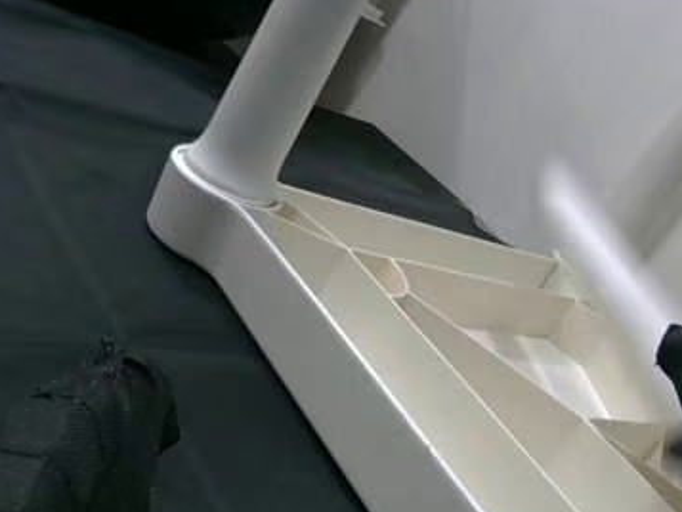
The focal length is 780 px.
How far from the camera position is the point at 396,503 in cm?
23.8

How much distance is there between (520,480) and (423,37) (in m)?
0.53

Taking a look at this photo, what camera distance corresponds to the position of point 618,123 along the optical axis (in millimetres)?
566

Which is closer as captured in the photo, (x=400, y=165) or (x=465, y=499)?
(x=465, y=499)

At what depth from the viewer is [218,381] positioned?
264 mm

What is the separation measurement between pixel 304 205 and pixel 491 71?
352 millimetres

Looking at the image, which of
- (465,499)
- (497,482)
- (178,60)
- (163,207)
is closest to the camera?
(465,499)

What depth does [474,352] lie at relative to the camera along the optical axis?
313 mm

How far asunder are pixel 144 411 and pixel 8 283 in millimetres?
182

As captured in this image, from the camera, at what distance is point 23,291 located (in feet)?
0.83

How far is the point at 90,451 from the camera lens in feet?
0.24

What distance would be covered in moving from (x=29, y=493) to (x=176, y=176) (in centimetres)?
26.2

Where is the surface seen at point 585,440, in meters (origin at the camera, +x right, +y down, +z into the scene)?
(0.099, 0.075, 0.306)

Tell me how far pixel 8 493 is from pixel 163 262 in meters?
0.25

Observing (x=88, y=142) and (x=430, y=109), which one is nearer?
(x=88, y=142)

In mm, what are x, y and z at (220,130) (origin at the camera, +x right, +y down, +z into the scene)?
(-49, -50, 318)

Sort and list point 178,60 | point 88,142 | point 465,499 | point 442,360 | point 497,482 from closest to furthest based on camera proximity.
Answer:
point 465,499 → point 497,482 → point 442,360 → point 88,142 → point 178,60

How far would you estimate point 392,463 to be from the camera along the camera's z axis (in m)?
0.24

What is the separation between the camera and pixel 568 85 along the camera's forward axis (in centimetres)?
60.0

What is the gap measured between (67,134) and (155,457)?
0.984 feet

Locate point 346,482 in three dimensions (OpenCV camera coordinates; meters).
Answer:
(0.002, 0.076, 0.254)

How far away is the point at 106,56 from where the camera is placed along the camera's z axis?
477mm

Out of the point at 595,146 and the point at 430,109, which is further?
the point at 430,109
